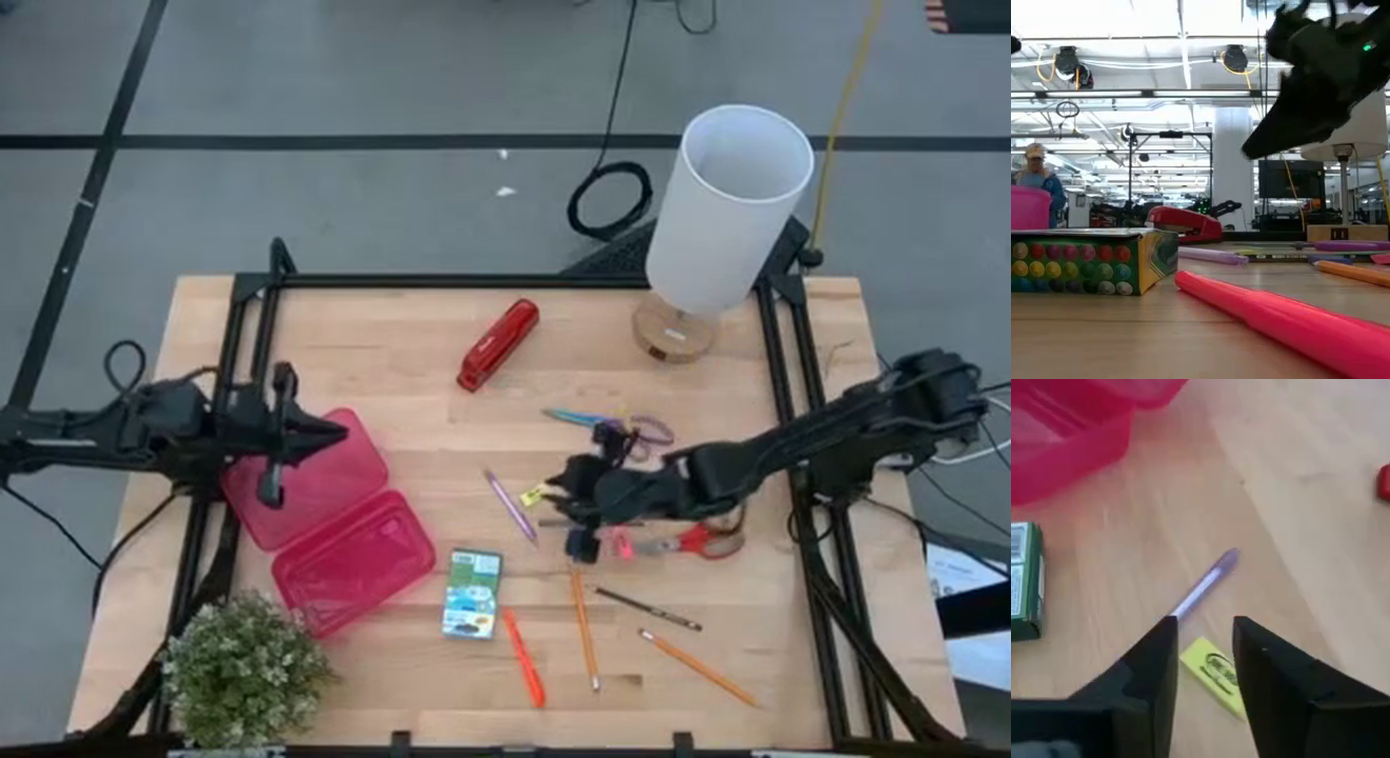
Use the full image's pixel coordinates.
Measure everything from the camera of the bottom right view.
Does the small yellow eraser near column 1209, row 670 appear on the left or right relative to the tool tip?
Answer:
right
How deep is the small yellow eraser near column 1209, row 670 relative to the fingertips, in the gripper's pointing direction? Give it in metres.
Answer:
0.063 m
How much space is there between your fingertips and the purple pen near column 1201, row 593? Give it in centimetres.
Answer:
11.4 cm
